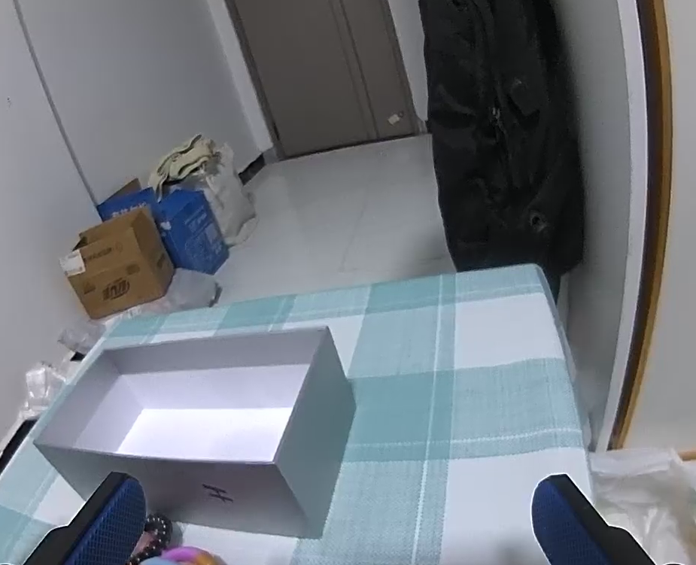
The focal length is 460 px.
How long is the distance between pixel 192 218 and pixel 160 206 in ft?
0.403

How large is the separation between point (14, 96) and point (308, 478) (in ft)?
4.626

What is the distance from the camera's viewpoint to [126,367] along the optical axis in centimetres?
31.2

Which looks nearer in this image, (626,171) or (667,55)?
(667,55)

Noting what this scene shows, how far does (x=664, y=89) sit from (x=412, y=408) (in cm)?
28.9

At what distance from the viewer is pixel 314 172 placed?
2.253m

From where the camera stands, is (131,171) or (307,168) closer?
(131,171)

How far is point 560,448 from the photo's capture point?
0.210 m

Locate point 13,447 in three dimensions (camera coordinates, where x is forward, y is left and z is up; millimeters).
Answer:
(891, 845, -385)

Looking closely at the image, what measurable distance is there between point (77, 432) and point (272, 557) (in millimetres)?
166

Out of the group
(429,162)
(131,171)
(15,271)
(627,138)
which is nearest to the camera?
(627,138)

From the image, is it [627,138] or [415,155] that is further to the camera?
[415,155]

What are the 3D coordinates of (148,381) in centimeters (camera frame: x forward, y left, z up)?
(31.5, 14.8, -7.0)

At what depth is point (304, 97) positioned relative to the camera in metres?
2.450

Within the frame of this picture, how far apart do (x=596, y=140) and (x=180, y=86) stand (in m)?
1.944

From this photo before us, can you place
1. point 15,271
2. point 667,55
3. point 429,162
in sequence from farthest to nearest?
point 429,162
point 15,271
point 667,55

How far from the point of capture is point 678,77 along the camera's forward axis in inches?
9.74

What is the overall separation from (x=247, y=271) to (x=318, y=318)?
115.1 centimetres

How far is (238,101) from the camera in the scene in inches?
95.41

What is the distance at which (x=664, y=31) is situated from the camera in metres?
0.233

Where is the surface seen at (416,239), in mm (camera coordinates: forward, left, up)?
(1391, -206, 131)

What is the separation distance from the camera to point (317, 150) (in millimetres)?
2612

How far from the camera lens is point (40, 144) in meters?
1.123
